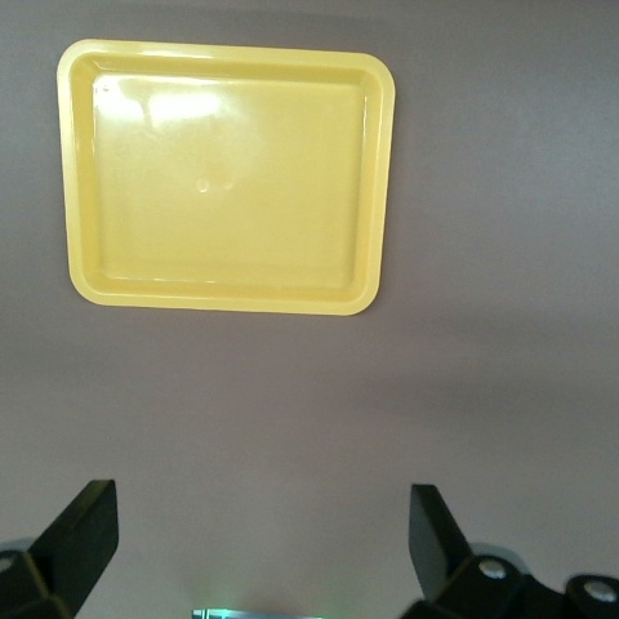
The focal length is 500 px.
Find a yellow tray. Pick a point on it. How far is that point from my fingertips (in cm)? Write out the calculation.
Where the fingertips would meet: pixel (268, 493), depth ≈ 16.4 cm
Yellow tray: pixel (225, 168), depth ≈ 53.7 cm
Ahead = object depth − fingertip depth = 53.7 − 16.4 = 37.3 cm
Right of the fingertips ≈ -7.1 cm
Down from the fingertips ≈ -21.4 cm
Total distance = √(ahead² + right² + down²) = √(37.3² + (-7.1)² + (-21.4)²) = 43.6 cm
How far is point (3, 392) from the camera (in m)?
0.597
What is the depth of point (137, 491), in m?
0.631
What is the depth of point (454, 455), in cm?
62.1
